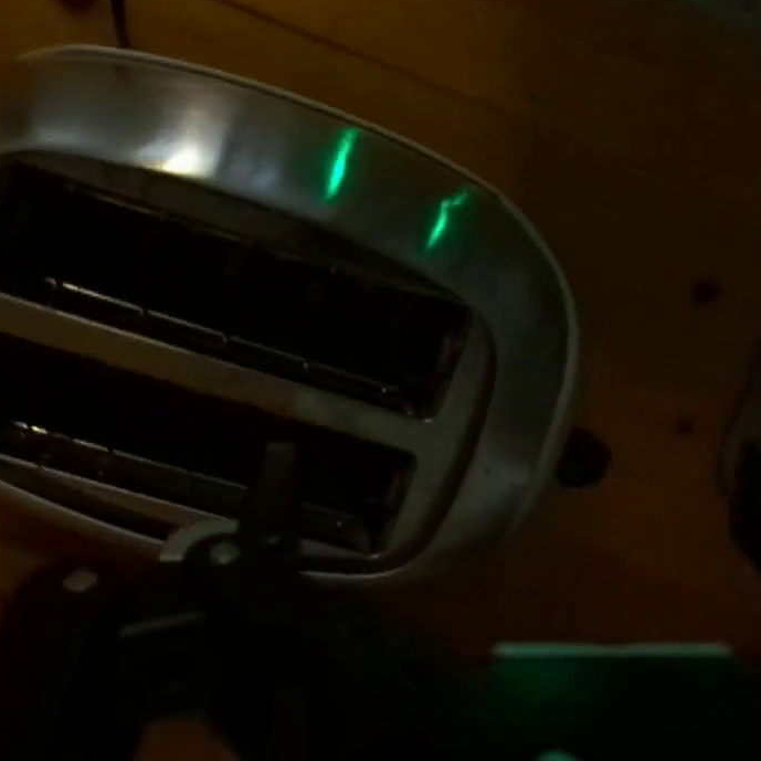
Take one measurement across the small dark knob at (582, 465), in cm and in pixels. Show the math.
Physical span ≈ 2.1 cm
Opposite edges: (574, 487), (594, 434)
Span in the image = √((594 - 574)² + (487 - 434)²) = 57 px
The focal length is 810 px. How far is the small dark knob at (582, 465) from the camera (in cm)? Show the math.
Distance = focal length × physical span / span in the image = 810 × 2.1 / 57 = 29.8 cm
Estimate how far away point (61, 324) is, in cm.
24.1
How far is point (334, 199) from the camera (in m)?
0.222
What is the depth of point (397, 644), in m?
0.089
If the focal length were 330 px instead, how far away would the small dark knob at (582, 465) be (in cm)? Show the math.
Distance = focal length × physical span / span in the image = 330 × 2.1 / 57 = 12.2 cm
